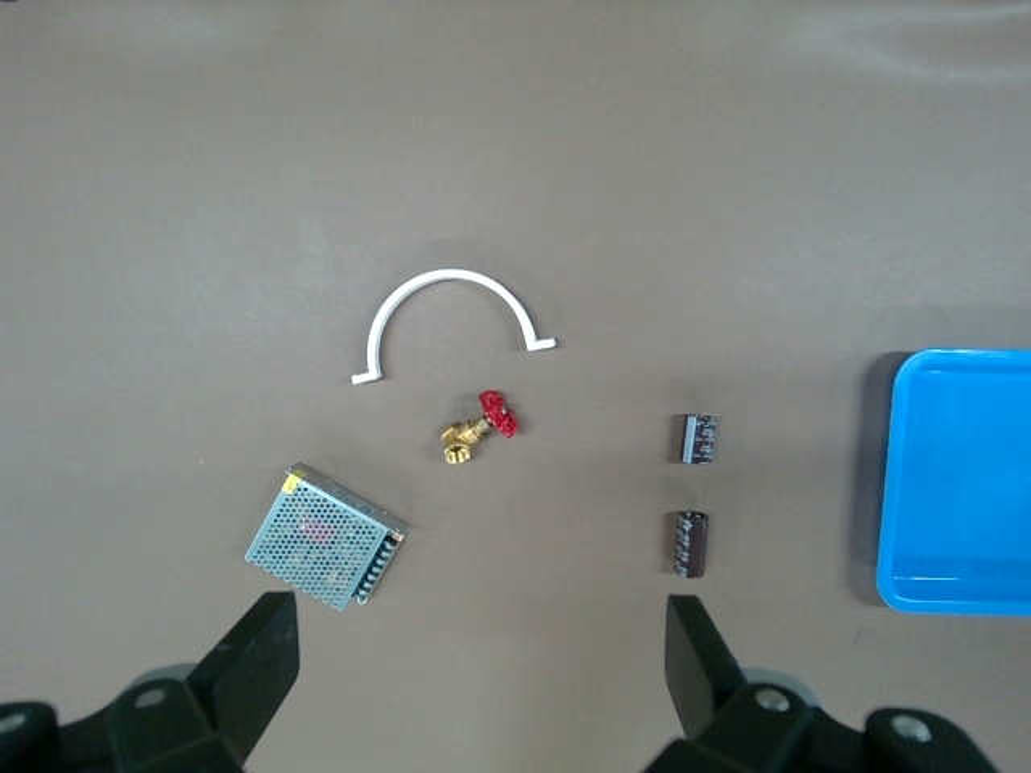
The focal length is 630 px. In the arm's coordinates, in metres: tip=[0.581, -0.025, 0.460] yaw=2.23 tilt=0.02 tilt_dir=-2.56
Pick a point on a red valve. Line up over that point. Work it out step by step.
Red valve: pixel (500, 417)
Spot straight below the gripper: (509, 429)
Gap right in the image ~ -0.009 m
Gap up in the image ~ 0.012 m
Image right, in the arm's axes = (cos(yaw), sin(yaw)) = (cos(2.23), sin(2.23)) = (-0.612, 0.790)
Image up, in the arm's axes = (-sin(yaw), cos(yaw)) = (-0.790, -0.612)
Move = gap right * image right + gap up * image up = -0.009 * (-0.612, 0.790) + 0.012 * (-0.790, -0.612) = (-0.004, -0.014) m
New position = tip + move = (0.581, -0.025) + (-0.004, -0.014) = (0.577, -0.039) m
Length of the move = sqrt((-0.004)**2 + (-0.014)**2) = 0.015 m
Already lined up (within 0.02 m)? 0.015 < 0.02, so yes
